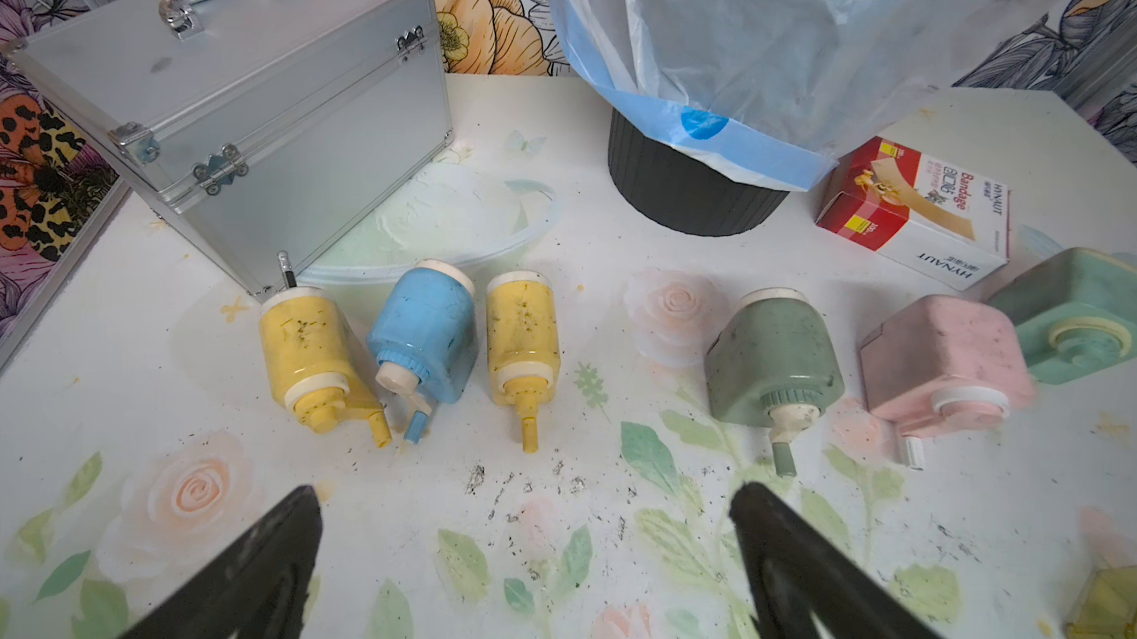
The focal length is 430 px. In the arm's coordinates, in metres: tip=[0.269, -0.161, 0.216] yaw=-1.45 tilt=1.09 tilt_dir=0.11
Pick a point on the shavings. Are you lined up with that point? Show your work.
Shavings: at (519, 486)
Where the gripper would land, going straight down: (530, 565)
Error right in the picture ≈ -0.008 m
Error up in the picture ≈ 0.043 m
Picture right, in the arm's axes = (cos(yaw), sin(yaw)) = (cos(-1.45), sin(-1.45)) = (0.121, -0.993)
Picture up, in the arm's axes = (-sin(yaw), cos(yaw)) = (0.993, 0.121)
Move = error right × picture right + error up × picture up = -0.008 × (0.121, -0.993) + 0.043 × (0.993, 0.121) = (0.042, 0.013) m
Goal = tip + move = (0.269, -0.161) + (0.042, 0.013) = (0.311, -0.148) m
Length of the move = √(0.042² + 0.013²) = 0.044 m
Lined up (within 0.02 m)? 0.044 ≥ 0.02, so no
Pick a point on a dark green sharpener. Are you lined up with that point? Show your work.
Dark green sharpener: at (772, 363)
Where the gripper would land, going straight down: (530, 565)
Error right in the picture ≈ 0.148 m
Error up in the picture ≈ 0.094 m
Picture right, in the arm's axes = (cos(yaw), sin(yaw)) = (cos(-1.45), sin(-1.45)) = (0.121, -0.993)
Picture up, in the arm's axes = (-sin(yaw), cos(yaw)) = (0.993, 0.121)
Move = error right × picture right + error up × picture up = 0.148 × (0.121, -0.993) + 0.094 × (0.993, 0.121) = (0.111, -0.136) m
Goal = tip + move = (0.269, -0.161) + (0.111, -0.136) = (0.380, -0.297) m
Length of the move = √(0.111² + (-0.136)²) = 0.176 m
Lined up (within 0.02 m)? 0.176 ≥ 0.02, so no
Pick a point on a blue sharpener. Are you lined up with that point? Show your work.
Blue sharpener: at (424, 331)
Where the gripper would land, going straight down: (530, 565)
Error right in the picture ≈ -0.066 m
Error up in the picture ≈ 0.111 m
Picture right, in the arm's axes = (cos(yaw), sin(yaw)) = (cos(-1.45), sin(-1.45)) = (0.121, -0.993)
Picture up, in the arm's axes = (-sin(yaw), cos(yaw)) = (0.993, 0.121)
Move = error right × picture right + error up × picture up = -0.066 × (0.121, -0.993) + 0.111 × (0.993, 0.121) = (0.102, 0.079) m
Goal = tip + move = (0.269, -0.161) + (0.102, 0.079) = (0.371, -0.082) m
Length of the move = √(0.102² + 0.079²) = 0.129 m
Lined up (within 0.02 m)? 0.129 ≥ 0.02, so no
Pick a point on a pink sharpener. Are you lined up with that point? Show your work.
Pink sharpener: at (943, 358)
Where the gripper would land, going straight down: (530, 565)
Error right in the picture ≈ 0.263 m
Error up in the picture ≈ 0.099 m
Picture right, in the arm's axes = (cos(yaw), sin(yaw)) = (cos(-1.45), sin(-1.45)) = (0.121, -0.993)
Picture up, in the arm's axes = (-sin(yaw), cos(yaw)) = (0.993, 0.121)
Move = error right × picture right + error up × picture up = 0.263 × (0.121, -0.993) + 0.099 × (0.993, 0.121) = (0.130, -0.249) m
Goal = tip + move = (0.269, -0.161) + (0.130, -0.249) = (0.399, -0.410) m
Length of the move = √(0.130² + (-0.249)²) = 0.281 m
Lined up (within 0.02 m)? 0.281 ≥ 0.02, so no
